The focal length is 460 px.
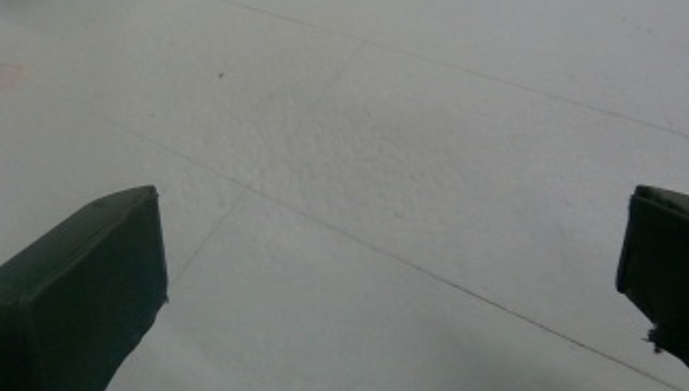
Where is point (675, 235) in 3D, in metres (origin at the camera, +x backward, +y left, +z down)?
(-0.077, -0.056, 0.007)

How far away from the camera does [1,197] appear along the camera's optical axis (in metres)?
0.188

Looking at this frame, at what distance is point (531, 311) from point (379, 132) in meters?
0.087

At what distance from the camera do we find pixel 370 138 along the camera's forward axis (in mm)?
185

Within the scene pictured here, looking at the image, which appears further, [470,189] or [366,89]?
[366,89]

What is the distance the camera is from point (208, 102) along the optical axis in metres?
0.205

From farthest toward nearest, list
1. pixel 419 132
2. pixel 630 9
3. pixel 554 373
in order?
pixel 630 9, pixel 419 132, pixel 554 373

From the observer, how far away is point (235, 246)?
0.544 feet

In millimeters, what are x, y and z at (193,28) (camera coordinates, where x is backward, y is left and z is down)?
(-235, 79, -87)

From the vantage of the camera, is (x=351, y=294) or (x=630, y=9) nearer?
(x=351, y=294)

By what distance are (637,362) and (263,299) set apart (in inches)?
4.48

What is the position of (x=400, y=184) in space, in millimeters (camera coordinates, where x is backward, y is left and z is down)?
(-172, -21, -4)

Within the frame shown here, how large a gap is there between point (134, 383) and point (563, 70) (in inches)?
7.89

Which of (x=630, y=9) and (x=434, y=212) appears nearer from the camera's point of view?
(x=434, y=212)

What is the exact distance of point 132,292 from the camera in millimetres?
80

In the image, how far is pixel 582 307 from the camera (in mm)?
142

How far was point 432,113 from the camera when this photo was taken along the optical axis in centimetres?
18.9

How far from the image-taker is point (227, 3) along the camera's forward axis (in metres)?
0.244

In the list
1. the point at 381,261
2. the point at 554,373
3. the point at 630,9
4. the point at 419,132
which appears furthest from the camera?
the point at 630,9

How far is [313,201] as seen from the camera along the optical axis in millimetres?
172

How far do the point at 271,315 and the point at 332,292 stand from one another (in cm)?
2.1

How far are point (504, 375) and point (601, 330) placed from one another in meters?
0.033

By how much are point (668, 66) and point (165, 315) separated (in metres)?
0.220
